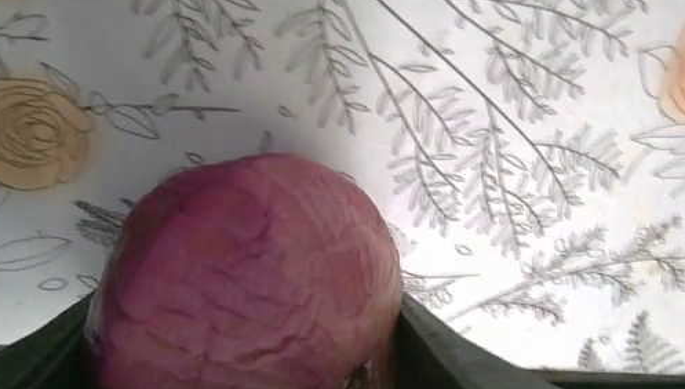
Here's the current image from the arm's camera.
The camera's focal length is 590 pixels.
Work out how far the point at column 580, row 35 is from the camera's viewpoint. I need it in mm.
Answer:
148
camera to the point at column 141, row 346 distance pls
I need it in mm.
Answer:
94
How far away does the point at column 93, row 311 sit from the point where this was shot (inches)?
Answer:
4.0
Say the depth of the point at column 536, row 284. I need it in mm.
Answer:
191
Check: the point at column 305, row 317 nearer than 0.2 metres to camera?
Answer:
Yes.
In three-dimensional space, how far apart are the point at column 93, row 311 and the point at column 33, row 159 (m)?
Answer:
0.040
